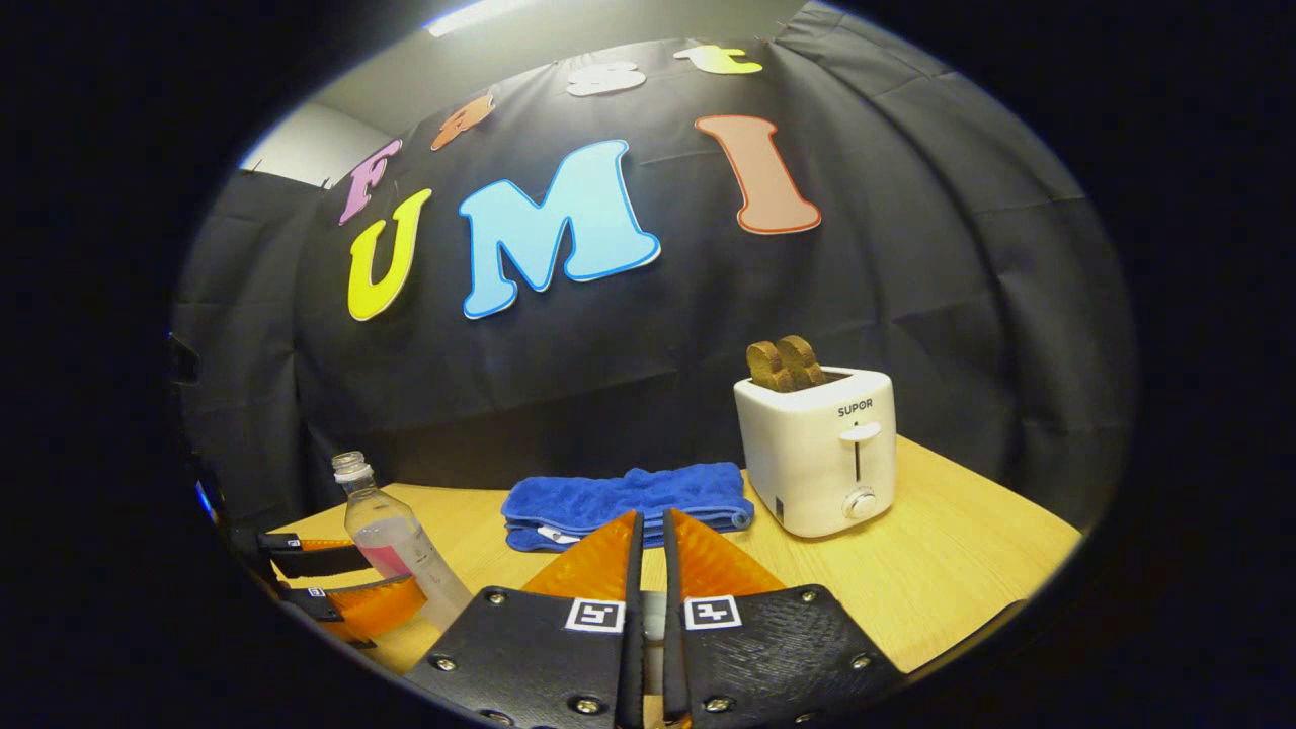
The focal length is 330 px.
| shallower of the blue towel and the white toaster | The white toaster. |
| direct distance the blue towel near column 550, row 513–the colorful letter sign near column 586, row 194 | 559 mm. |
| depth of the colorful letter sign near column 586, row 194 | 469 mm. |
